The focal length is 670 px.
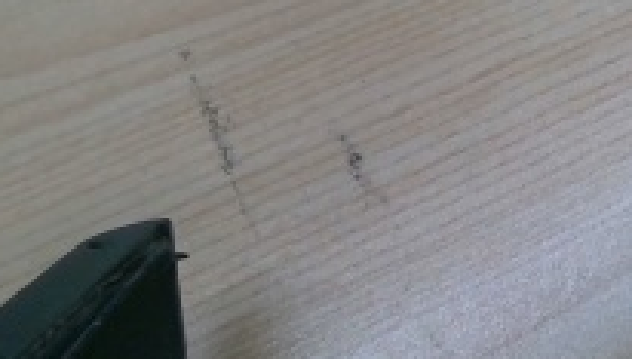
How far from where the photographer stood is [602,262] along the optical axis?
104 millimetres

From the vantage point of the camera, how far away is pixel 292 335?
0.362ft

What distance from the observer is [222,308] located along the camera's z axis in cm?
11.5

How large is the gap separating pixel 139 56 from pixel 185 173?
2.9cm

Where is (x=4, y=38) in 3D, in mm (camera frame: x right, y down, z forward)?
(-64, -29, 149)

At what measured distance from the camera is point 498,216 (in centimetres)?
11.1

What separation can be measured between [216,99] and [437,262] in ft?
0.176

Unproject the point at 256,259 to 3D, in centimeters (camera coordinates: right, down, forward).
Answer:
(-1.0, 1.4, 11.7)

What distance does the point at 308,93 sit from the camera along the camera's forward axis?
0.129m

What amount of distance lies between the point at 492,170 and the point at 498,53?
0.080 feet

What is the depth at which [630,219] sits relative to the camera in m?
0.106

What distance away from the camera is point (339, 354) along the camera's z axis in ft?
0.352

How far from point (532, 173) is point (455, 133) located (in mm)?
16

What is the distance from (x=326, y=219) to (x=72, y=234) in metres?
0.047

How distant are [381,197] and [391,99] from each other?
20 mm

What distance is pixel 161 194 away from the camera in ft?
0.415

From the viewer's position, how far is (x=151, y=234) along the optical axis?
87mm

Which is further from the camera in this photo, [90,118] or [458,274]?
[90,118]

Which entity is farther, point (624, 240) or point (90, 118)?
point (90, 118)

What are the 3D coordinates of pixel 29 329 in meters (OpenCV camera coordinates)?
(-0.027, 0.015, 0.068)

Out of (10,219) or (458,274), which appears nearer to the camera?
(458,274)
